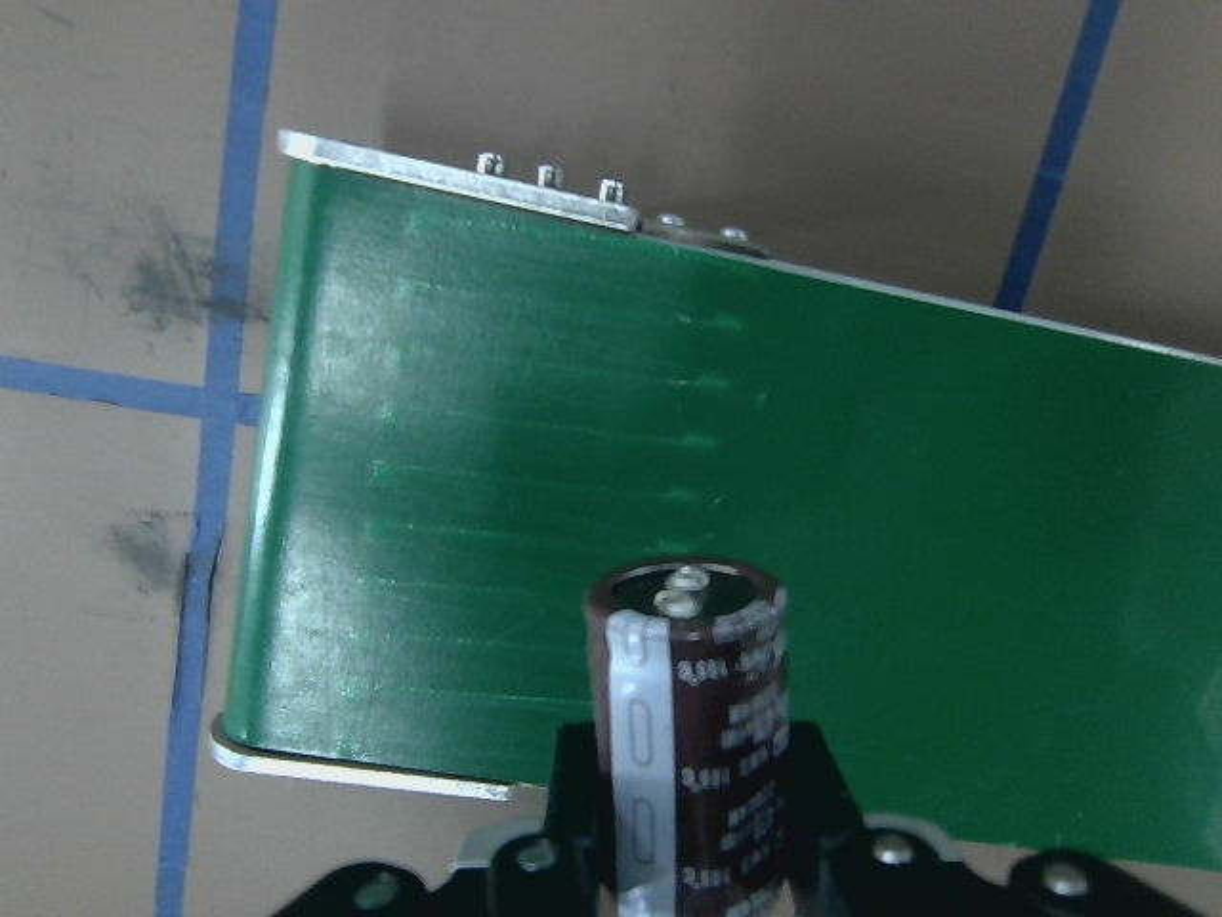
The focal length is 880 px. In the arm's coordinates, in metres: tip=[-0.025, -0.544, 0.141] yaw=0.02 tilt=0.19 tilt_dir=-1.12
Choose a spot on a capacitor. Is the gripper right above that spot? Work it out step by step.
Capacitor: pixel (692, 707)
Spot straight below the gripper: (684, 779)
Offset right in the image ≈ -0.003 m
Offset up in the image ≈ 0.029 m
Image right, in the arm's axes = (cos(yaw), sin(yaw)) = (cos(0.02), sin(0.02)) = (1.000, 0.020)
Image up, in the arm's axes = (-sin(yaw), cos(yaw)) = (-0.020, 1.000)
Move = offset right × image right + offset up × image up = -0.003 × (1.000, 0.020) + 0.029 × (-0.020, 1.000) = (-0.004, 0.029) m
Target = tip + move = (-0.025, -0.544) + (-0.004, 0.029) = (-0.029, -0.515) m
Length of the move = √((-0.004)² + 0.029²) = 0.029 m
Lined up (within 0.02 m)? 0.029 ≥ 0.02, so no
